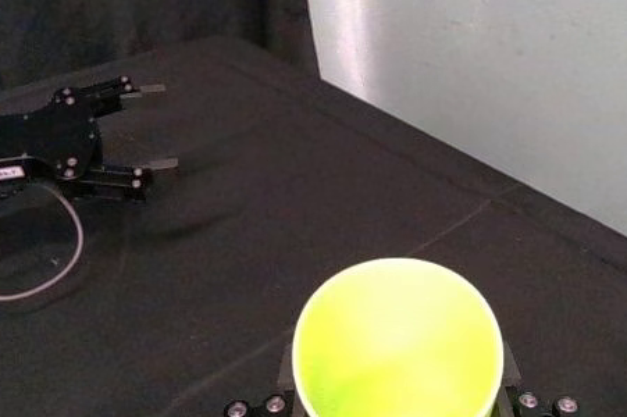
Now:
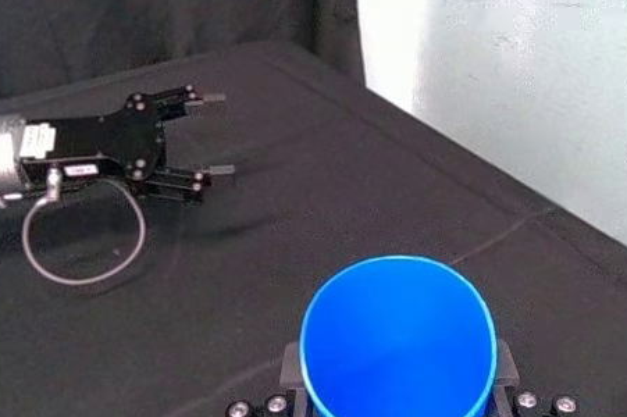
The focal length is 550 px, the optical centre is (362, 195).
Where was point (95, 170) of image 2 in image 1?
[20, 172]
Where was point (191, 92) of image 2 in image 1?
[126, 84]
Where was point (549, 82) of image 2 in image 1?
[505, 64]
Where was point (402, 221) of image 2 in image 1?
[363, 210]
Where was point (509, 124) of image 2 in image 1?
[468, 110]
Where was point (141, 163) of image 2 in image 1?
[72, 161]
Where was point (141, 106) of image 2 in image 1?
[70, 100]
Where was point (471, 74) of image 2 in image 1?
[427, 61]
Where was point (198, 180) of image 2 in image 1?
[137, 176]
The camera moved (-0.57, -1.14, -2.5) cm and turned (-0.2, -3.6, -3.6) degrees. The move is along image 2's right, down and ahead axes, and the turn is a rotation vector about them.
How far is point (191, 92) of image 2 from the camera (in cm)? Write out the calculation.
Same point in image 1: (126, 84)
Lens distortion: small
Corrected for the turn = (126, 84) rotated by (0.2, 3.6, 3.6) degrees = (173, 71)
Disparity in y = 71 - 92 = -21 px
Pixels from centre = 71 - 195 = -124 px
Depth = (focal length · move down - pixels from centre · move ahead) / disparity = (550 · (-1.14) - (-124) · (-2.5)) / (-21) = (-627 - 310) / (-21) = -937 / (-21) = 44.6 cm
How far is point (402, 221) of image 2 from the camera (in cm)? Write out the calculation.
Same point in image 1: (363, 210)
Lens distortion: small
Corrected for the turn = (363, 210) rotated by (0.2, 3.6, 3.6) degrees = (397, 209)
Disparity in y = 209 - 221 = -12 px
Pixels from centre = 209 - 195 = 14 px
Depth = (focal length · move down - pixels from centre · move ahead) / disparity = (550 · (-1.14) - 14 · (-2.5)) / (-12) = (-627 - (-35)) / (-12) = -592 / (-12) = 49.3 cm
